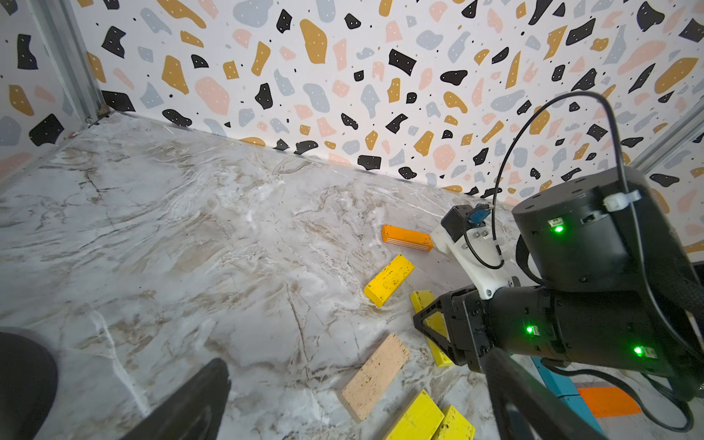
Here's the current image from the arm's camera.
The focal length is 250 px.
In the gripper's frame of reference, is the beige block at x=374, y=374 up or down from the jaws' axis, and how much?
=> Move 14.8 cm down.
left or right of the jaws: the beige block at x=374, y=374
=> right
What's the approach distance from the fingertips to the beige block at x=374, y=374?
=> 9.8 cm from the fingertips.
